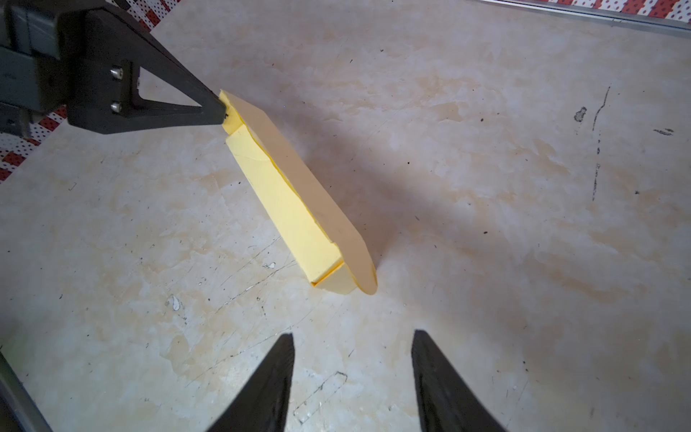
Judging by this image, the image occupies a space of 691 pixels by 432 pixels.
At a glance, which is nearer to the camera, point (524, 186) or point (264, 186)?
point (264, 186)

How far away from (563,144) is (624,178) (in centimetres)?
6.2

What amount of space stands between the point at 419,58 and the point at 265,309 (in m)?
0.37

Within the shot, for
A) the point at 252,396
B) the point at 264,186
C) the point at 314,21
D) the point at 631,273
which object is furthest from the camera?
the point at 314,21

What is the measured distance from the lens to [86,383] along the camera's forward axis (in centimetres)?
26.2

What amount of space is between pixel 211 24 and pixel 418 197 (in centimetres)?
50.2

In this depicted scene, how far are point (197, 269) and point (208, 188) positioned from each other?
0.333ft

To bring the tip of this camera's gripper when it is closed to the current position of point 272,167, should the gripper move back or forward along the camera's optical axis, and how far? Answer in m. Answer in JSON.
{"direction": "forward", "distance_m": 0.088}

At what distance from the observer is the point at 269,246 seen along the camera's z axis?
0.28 m

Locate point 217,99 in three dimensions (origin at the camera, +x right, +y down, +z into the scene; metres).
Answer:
(-0.103, -0.081, 0.188)

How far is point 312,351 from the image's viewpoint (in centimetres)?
23.8

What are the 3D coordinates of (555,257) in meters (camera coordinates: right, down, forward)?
(0.197, 0.042, 0.232)

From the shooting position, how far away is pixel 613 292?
0.21m

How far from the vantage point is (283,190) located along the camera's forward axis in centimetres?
17.7

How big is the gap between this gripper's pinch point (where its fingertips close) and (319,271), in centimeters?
6.8

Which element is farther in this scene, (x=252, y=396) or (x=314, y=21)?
(x=314, y=21)

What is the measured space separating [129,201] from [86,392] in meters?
0.21

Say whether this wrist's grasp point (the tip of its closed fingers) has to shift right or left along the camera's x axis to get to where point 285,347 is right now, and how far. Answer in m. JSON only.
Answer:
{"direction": "left", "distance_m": 0.022}

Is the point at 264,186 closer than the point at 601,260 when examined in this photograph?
Yes

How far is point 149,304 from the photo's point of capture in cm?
28.3

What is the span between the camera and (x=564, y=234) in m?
0.24

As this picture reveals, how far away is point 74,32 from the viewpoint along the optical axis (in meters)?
0.13

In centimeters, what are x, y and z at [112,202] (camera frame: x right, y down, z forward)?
(-34.0, -1.1, 34.5)

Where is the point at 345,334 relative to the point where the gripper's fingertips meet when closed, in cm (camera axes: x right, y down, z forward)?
(-0.4, 6.4, 14.4)

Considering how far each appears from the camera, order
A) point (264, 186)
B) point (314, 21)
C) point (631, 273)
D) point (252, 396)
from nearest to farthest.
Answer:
point (252, 396), point (264, 186), point (631, 273), point (314, 21)

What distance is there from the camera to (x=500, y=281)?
0.23 m

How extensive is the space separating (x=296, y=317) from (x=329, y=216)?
0.423ft
